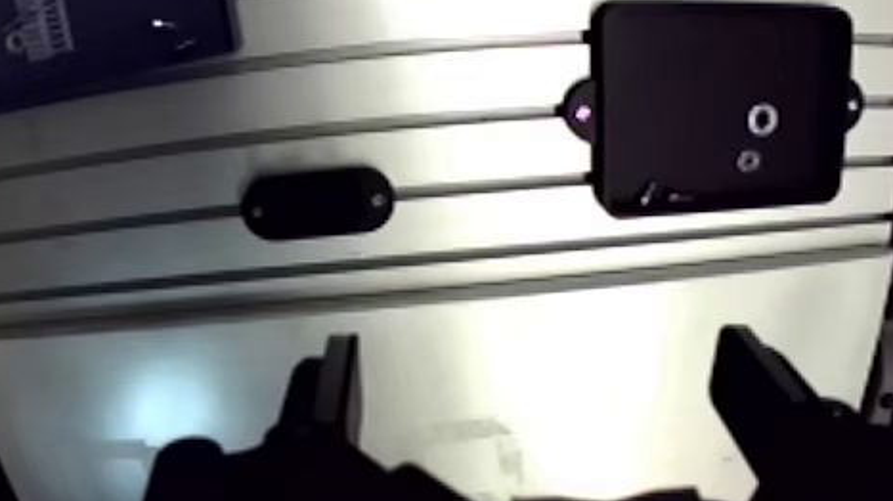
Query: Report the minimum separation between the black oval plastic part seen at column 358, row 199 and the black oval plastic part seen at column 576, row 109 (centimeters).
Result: 12.3
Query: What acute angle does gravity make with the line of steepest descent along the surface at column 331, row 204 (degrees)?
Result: 78
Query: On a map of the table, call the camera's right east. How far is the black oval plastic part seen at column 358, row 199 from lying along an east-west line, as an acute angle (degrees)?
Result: 4
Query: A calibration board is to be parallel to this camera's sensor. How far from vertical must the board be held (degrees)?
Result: 69
